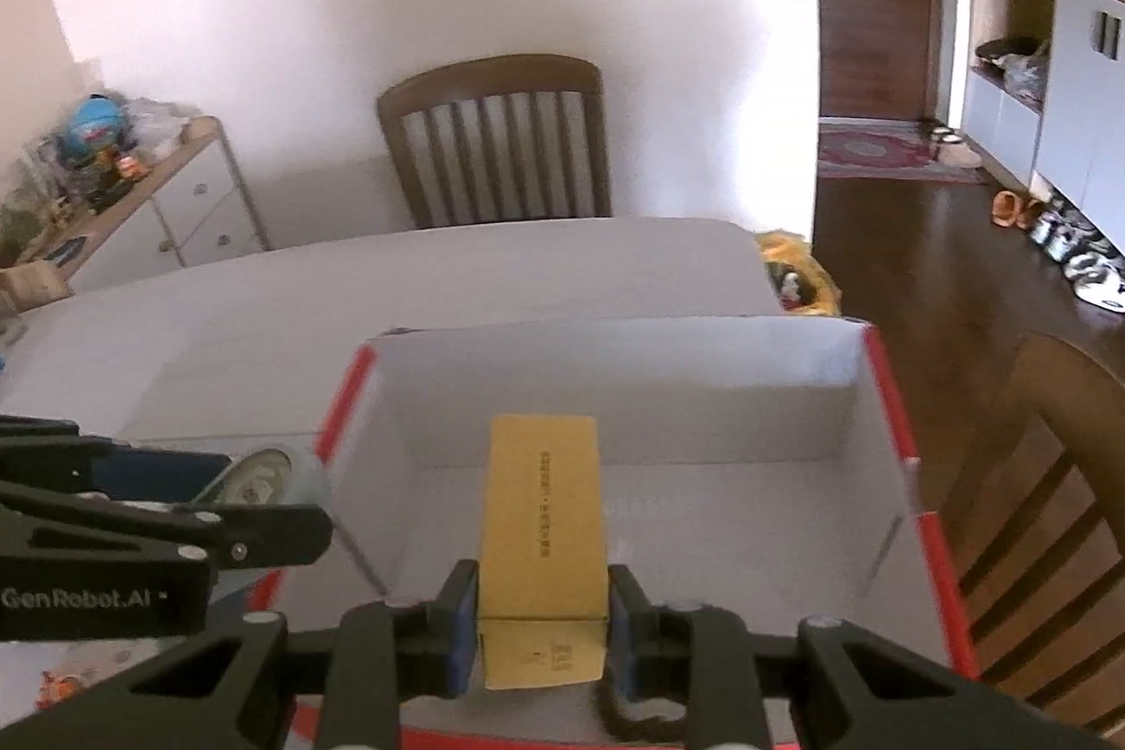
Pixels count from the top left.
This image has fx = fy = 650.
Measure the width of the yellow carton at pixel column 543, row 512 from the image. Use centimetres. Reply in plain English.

The real-world width of the yellow carton at pixel column 543, row 512 is close to 2.6 centimetres.

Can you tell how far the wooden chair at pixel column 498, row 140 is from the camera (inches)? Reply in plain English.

The wooden chair at pixel column 498, row 140 lies at roughly 48.8 inches from the camera.

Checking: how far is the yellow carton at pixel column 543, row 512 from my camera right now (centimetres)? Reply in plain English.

The yellow carton at pixel column 543, row 512 appears at a camera distance of 14.1 centimetres.

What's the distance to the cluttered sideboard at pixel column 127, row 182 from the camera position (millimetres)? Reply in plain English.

Measured from the camera, the cluttered sideboard at pixel column 127, row 182 is 1043 millimetres away.

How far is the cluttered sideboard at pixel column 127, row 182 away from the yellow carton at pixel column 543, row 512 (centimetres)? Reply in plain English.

Taking depth into account, the cluttered sideboard at pixel column 127, row 182 and the yellow carton at pixel column 543, row 512 are 134.8 centimetres apart.

